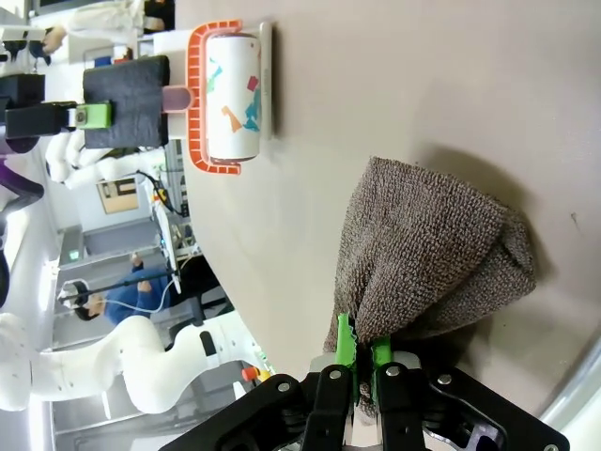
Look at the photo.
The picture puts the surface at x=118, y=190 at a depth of 253 centimetres.
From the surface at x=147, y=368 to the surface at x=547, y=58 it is 73 centimetres.
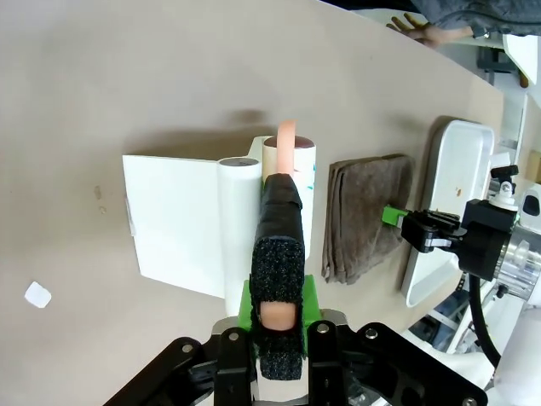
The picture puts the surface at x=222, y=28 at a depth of 22 centimetres.
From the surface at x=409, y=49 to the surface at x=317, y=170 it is 22 centimetres.
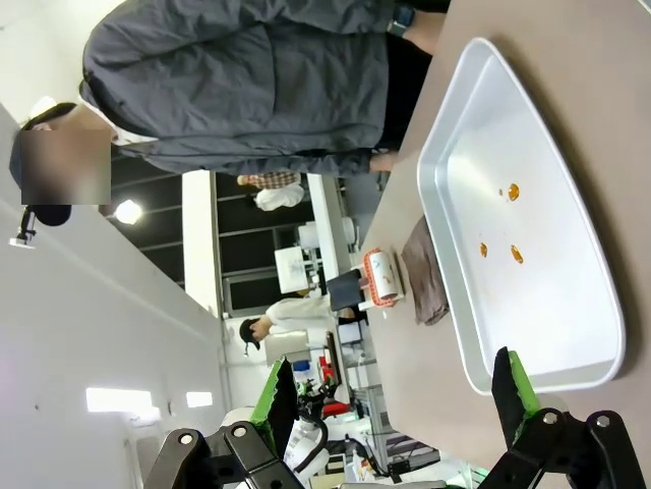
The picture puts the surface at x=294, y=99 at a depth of 60 centimetres.
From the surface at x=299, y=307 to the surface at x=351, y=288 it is 187 centimetres.
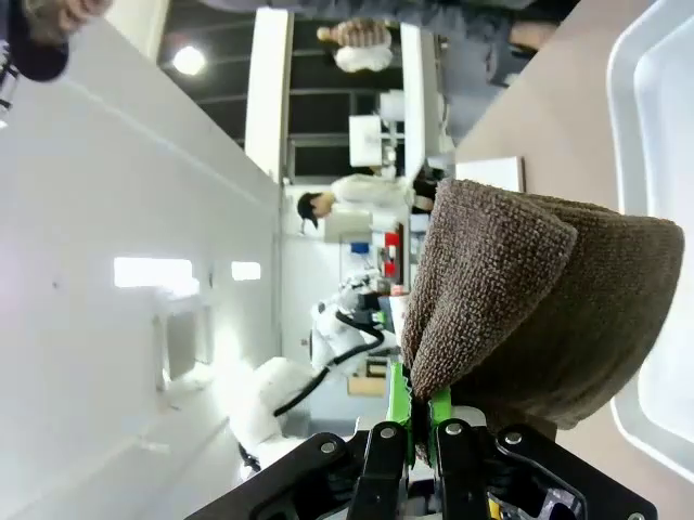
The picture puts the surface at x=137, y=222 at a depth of 231 centimetres.
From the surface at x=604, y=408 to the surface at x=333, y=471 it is 38 centimetres.
